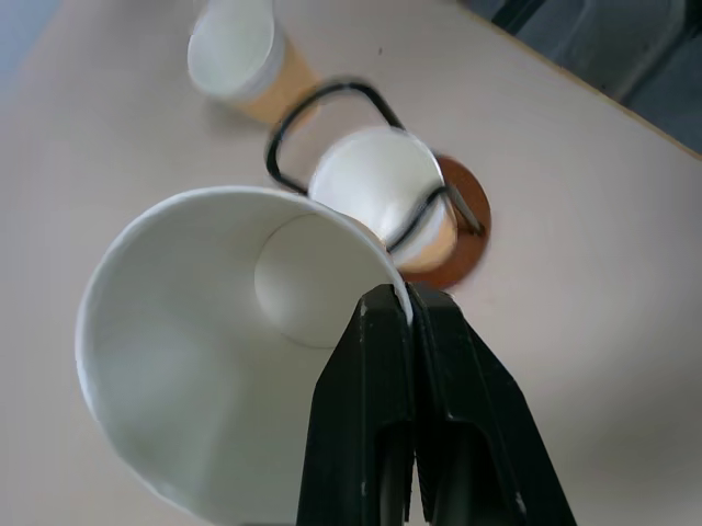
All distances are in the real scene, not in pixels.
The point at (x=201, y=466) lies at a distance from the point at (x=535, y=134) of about 28.0 centimeters.
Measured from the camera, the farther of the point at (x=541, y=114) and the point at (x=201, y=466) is the point at (x=541, y=114).
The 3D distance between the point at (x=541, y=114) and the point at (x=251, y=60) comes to 19.8 centimeters.
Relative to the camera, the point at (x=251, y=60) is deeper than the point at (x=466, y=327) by 21.7 centimeters.
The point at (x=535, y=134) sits 28.6 centimeters from the camera.
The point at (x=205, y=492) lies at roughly 8.8 centimeters from the camera.
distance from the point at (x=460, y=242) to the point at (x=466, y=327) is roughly 22.4 centimeters
